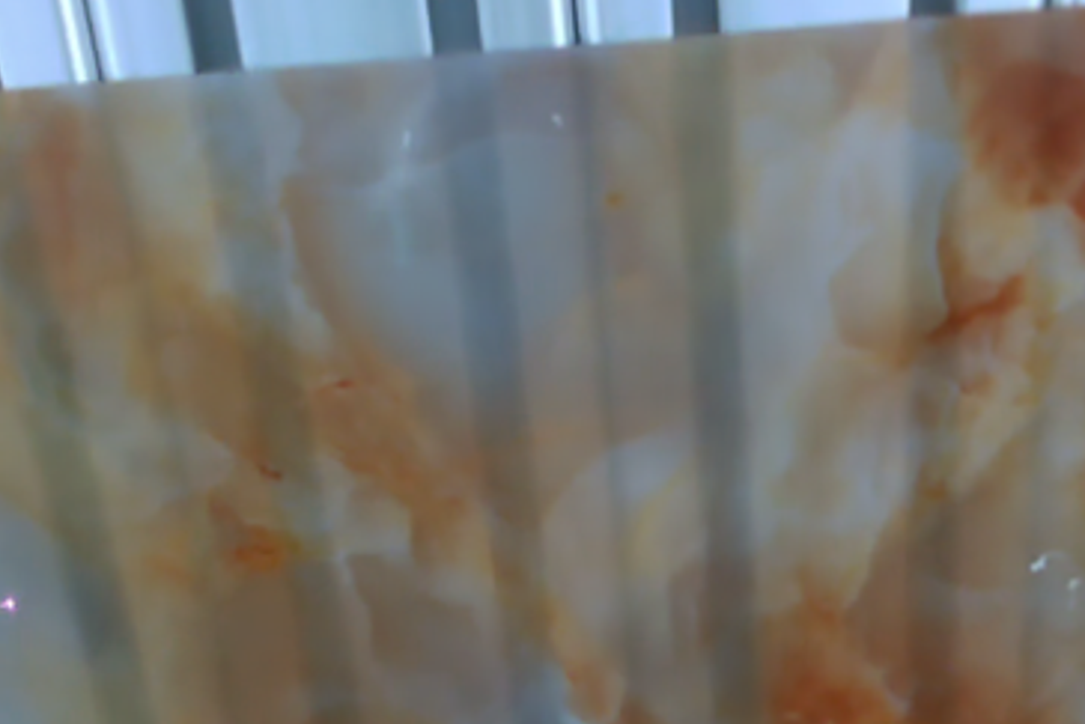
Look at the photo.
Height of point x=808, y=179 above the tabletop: 0 inches
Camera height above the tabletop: 9 inches
